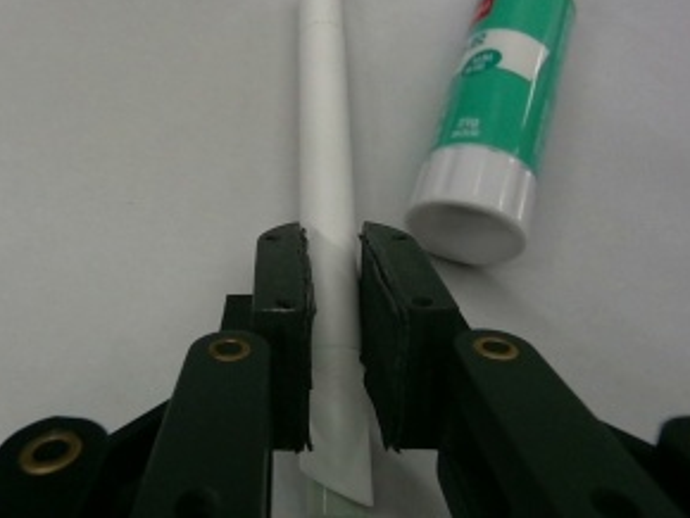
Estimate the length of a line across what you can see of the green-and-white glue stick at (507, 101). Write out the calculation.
Real size ≈ 2.2 cm
Endpoints: (451, 90), (551, 111)
Size in pixels = √((551 - 451)² + (111 - 90)²) = 102 px
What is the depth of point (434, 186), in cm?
10.5
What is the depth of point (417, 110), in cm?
14.2
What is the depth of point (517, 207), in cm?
10.2
